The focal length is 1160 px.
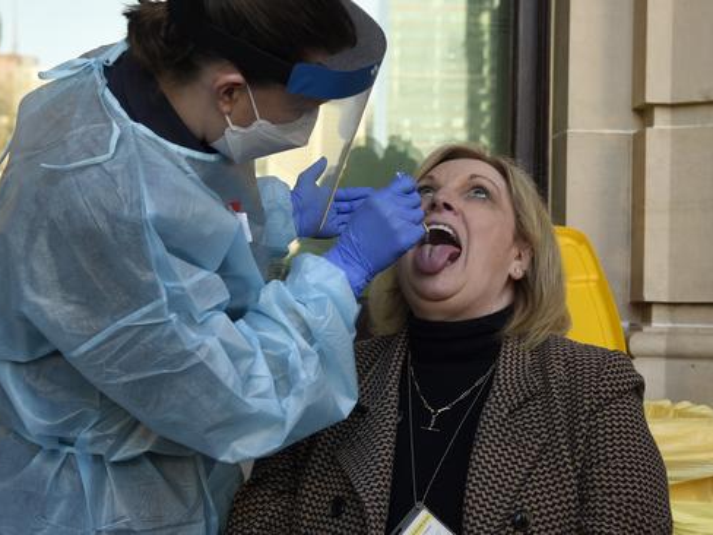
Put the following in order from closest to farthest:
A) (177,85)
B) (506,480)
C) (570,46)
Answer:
(177,85) < (506,480) < (570,46)

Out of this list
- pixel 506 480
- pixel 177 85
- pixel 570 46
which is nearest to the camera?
pixel 177 85

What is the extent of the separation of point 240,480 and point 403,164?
193 centimetres

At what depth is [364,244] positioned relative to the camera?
2010 millimetres

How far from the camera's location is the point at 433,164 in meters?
2.60

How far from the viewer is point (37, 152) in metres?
1.69

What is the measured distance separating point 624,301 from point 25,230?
93.9 inches

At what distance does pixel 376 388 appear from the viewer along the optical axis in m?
2.41

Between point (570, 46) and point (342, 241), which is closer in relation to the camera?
point (342, 241)

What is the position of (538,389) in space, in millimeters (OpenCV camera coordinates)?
(354, 237, 2255)

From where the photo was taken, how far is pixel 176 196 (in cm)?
169

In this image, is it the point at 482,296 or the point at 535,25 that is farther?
the point at 535,25

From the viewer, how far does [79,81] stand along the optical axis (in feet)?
5.96

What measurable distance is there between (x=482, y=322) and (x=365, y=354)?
0.28 meters

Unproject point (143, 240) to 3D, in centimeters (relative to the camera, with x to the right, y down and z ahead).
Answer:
(-30, -4, 163)

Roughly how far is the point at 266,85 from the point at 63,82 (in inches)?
13.1

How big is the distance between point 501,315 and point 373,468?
452 millimetres

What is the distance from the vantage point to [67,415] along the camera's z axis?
1759 millimetres

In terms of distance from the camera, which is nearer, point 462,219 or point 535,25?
point 462,219

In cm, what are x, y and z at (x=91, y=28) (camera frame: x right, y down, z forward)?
(-91, -82, 396)

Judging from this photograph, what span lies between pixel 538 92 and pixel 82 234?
100 inches

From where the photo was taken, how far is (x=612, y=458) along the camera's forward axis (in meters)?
2.12

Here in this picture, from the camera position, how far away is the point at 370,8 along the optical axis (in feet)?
13.1
